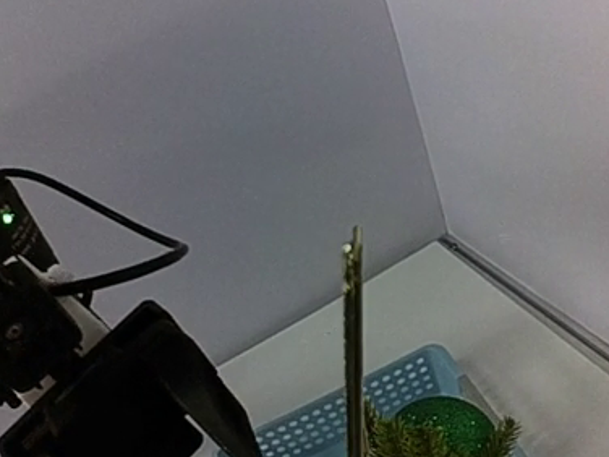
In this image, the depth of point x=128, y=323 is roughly 0.24 m.
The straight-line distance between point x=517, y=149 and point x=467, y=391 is 0.29 m.
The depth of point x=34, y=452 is 0.20 m.
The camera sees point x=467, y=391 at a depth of 0.56 m.
